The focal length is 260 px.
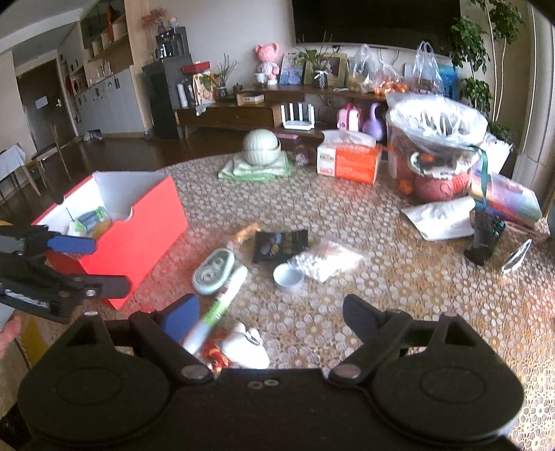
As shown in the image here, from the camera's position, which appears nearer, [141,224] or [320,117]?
[141,224]

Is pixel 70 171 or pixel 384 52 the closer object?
pixel 384 52

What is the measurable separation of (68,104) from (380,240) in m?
5.85

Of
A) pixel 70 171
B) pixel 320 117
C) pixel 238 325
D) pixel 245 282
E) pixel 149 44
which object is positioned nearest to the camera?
pixel 238 325

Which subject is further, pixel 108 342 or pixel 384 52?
pixel 384 52

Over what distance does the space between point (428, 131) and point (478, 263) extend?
23.6 cm

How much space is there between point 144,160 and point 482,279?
2.64 meters

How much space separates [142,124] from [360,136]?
3.12 metres

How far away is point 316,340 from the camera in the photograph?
277 millimetres

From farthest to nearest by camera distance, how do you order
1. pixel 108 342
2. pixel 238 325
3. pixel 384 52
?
pixel 384 52, pixel 238 325, pixel 108 342

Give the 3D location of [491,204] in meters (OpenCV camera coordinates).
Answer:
(0.457, -0.068, 0.395)

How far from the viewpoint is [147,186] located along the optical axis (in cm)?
43.7

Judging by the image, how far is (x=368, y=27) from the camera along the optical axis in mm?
1212

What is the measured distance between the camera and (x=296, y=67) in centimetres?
173.4

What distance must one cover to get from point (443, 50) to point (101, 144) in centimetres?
429.3

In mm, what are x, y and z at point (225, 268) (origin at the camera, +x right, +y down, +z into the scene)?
(-65, 44, 356)

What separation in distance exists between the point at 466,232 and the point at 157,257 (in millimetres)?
538

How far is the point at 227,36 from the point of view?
183.2cm

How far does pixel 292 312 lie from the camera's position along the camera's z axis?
311 millimetres

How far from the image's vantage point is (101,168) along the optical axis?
234.0cm

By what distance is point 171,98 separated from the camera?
2209mm

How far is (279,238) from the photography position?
37.1 centimetres

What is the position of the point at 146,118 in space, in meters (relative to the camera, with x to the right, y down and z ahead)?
(-1.566, -1.470, 2.692)
